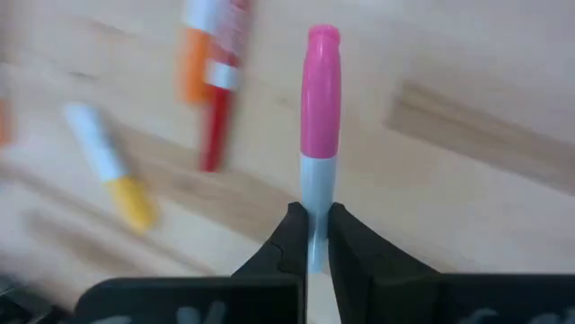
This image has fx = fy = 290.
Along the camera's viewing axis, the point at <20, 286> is 25.4 cm out.
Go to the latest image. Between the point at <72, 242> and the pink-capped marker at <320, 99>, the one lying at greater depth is the point at <72, 242>.
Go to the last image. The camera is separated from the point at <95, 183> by 20.0 cm.
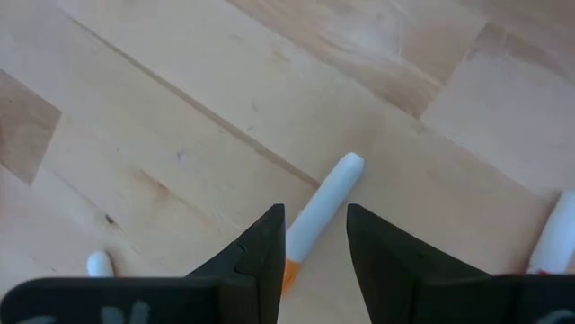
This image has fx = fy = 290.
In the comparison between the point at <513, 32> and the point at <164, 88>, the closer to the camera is the point at <513, 32>.
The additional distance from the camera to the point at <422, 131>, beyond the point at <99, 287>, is 8.0 cm.
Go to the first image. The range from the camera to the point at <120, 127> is 18.1 cm.
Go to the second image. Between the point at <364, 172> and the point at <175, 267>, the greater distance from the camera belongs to the point at <175, 267>.
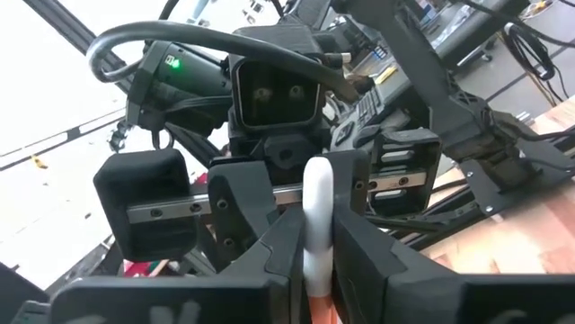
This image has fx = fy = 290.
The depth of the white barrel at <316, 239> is 9.5 cm.
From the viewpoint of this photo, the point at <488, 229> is 43.7 cm away.
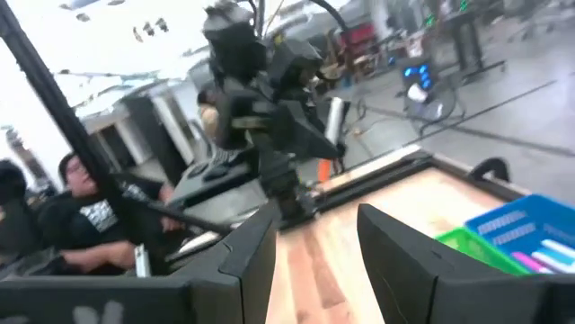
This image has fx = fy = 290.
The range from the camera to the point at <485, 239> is 41.2 cm.
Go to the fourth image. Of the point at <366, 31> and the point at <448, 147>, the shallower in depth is the point at <448, 147>.
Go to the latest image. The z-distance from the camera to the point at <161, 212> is 67.4 cm.
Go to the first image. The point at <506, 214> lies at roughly 13.1 cm from the camera.
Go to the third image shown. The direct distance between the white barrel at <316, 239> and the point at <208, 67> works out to 16.5 cm.
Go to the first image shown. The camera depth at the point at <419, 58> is 12.5 cm.
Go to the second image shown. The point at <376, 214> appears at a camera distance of 12.2 cm.
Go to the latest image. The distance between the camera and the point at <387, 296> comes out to 8.0 cm.
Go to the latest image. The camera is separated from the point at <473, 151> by 241.3 cm.
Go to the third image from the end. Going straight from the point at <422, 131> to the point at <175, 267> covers 13.1 cm.
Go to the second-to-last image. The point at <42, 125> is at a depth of 271.5 cm.
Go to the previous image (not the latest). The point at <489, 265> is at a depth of 39.4 cm.
